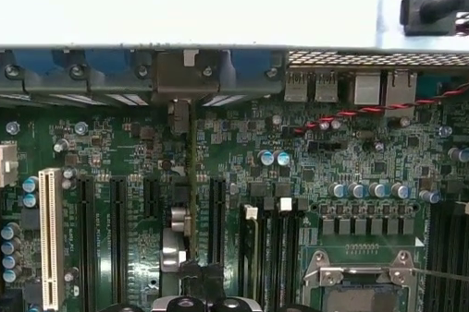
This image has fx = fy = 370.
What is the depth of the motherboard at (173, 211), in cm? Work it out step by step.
True size ≈ 27.4 cm
Opposite edges: (2, 208), (429, 216)
Apparent size = √((429 - 2)² + (216 - 208)²) = 427 px
Distance = focal length · true size / apparent size = 370 · 27.4 / 427 = 23.7 cm
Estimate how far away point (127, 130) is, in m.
0.23
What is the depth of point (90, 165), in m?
0.23
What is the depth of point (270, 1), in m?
0.07
